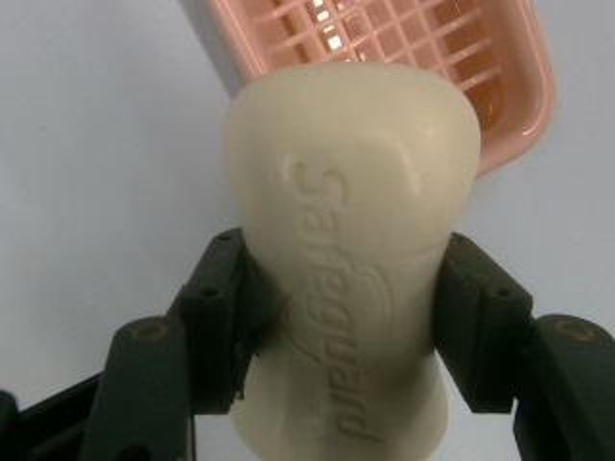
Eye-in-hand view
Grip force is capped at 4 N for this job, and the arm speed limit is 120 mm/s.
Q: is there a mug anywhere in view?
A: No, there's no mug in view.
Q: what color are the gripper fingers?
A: Black or very dark grey
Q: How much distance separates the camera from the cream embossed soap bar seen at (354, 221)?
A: ~7.6 cm
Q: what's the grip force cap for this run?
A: The grip force cap is 4 N.
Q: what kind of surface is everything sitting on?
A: A plain, light grey-white surface
